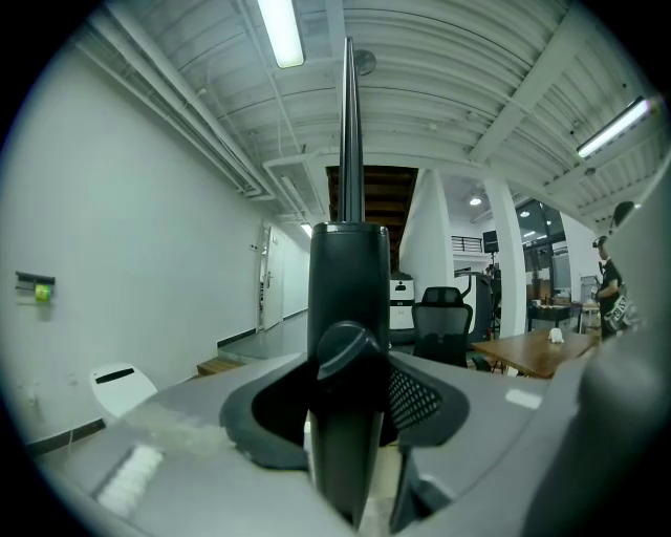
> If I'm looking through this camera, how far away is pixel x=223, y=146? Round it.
about 47 in
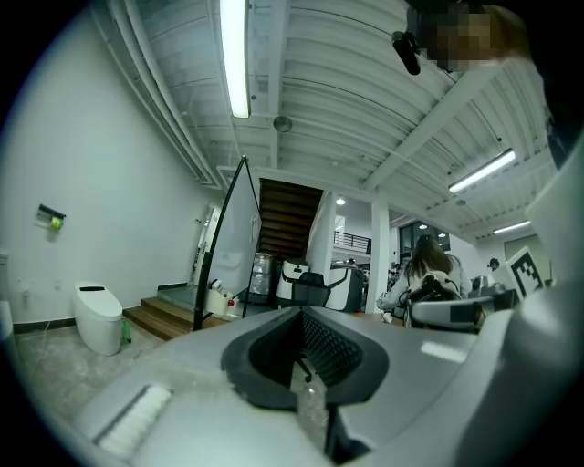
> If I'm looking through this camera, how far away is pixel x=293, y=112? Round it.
about 52 in
